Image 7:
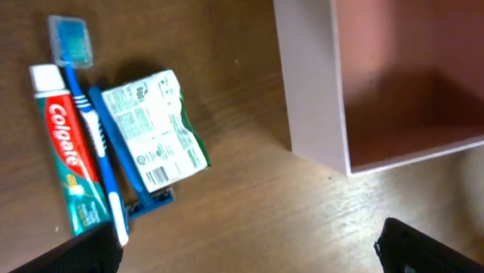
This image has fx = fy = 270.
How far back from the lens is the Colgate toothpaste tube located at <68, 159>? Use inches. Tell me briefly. Maybe 8.2 inches.
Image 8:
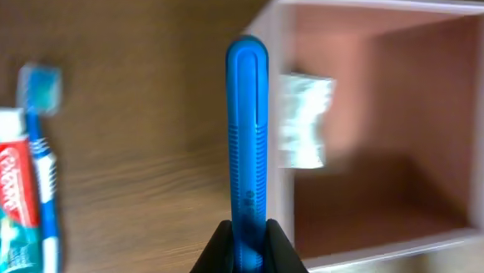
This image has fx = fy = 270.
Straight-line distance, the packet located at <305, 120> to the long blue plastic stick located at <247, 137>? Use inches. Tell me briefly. Looks like 7.1 inches.
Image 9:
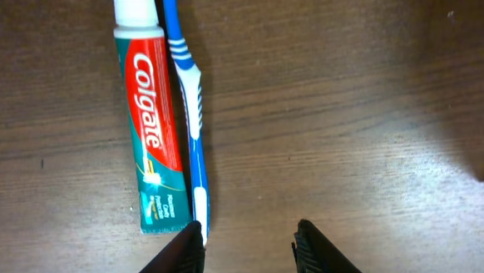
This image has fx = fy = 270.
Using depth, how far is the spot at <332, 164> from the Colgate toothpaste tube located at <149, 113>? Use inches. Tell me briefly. They're about 4.3 inches apart.
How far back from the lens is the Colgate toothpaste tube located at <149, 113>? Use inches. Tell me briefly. It's roughly 5.2 inches from the lens.
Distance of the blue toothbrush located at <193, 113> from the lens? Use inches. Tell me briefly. I'd estimate 5.5 inches.
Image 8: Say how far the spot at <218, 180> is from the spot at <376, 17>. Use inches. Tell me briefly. Roughly 7.7 inches in a straight line.
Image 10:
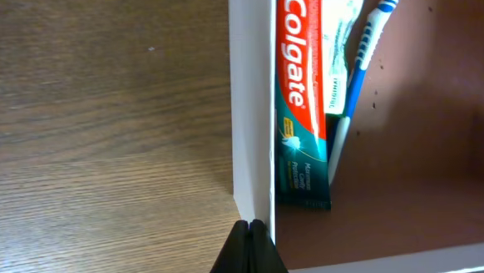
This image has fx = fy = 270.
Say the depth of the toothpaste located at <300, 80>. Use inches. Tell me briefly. Close to 4.8 inches.
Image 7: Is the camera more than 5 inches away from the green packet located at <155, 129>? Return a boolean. True
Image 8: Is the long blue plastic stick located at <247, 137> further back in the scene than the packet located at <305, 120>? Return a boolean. False
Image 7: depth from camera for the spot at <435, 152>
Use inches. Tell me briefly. The spot at <435, 152> sits about 8.0 inches away.
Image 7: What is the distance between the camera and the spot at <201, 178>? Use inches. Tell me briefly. The depth is 10.1 inches.
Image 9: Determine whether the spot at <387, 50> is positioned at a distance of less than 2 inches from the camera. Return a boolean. False
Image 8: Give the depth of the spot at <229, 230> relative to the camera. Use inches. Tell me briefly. Around 3.3 inches.
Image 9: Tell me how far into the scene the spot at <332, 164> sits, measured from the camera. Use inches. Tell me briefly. The camera is 6.4 inches from the spot at <332, 164>.
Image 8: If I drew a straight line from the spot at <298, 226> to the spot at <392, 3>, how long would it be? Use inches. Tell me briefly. Roughly 8.2 inches in a straight line.
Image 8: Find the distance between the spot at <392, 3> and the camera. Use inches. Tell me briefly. It's 7.4 inches away.
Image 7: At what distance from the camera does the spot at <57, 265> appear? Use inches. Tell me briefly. I'd say 2.6 inches.
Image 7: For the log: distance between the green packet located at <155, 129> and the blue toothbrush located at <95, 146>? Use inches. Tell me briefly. Looks like 2.2 inches.
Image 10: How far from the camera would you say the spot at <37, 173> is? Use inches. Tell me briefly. Maybe 6.3 inches.
